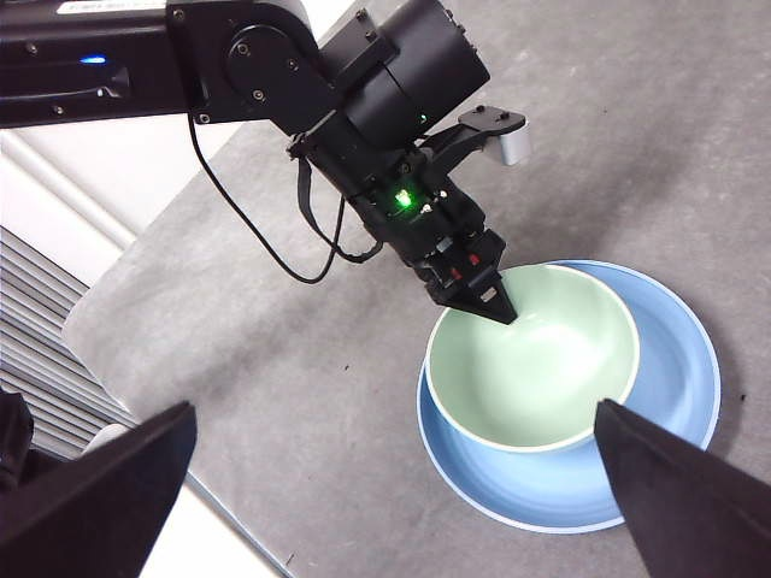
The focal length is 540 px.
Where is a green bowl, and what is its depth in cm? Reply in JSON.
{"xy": [530, 349], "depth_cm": 38.9}
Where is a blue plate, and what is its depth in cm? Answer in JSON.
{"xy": [675, 416], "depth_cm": 34.3}
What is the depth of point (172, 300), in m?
0.663
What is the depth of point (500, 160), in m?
0.326
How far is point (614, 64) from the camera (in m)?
0.563
